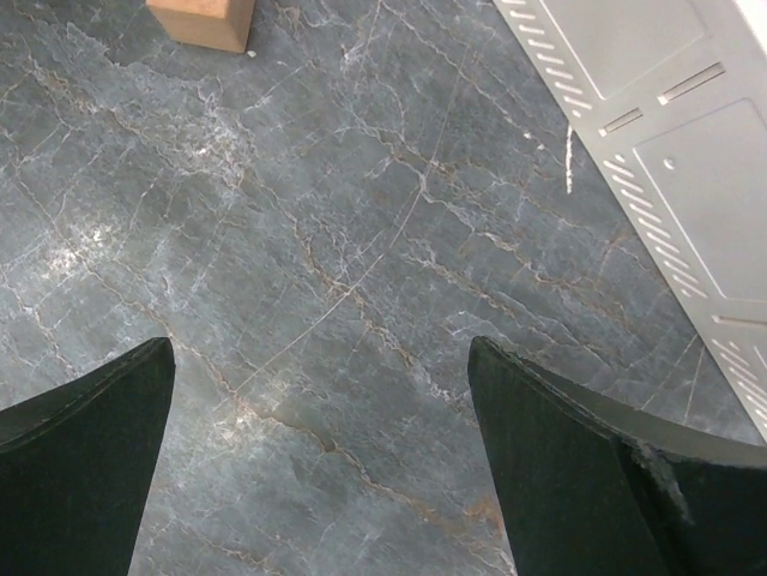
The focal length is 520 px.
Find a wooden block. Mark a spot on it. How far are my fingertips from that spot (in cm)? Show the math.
Where the fingertips would meet: at (320, 348), depth ≈ 15.0 cm
Wooden block: at (203, 23), depth ≈ 18.7 cm
Ahead = object depth - fingertip depth = 18.7 - 15.0 = 3.7 cm
Right of the fingertips ≈ -4.3 cm
Down from the fingertips ≈ -11.3 cm
Straight-line distance = √(ahead² + right² + down²) = √(3.7² + (-4.3)² + (-11.3)²) = 12.6 cm
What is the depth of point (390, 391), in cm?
21.1
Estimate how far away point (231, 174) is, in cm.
21.0
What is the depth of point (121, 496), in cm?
11.1
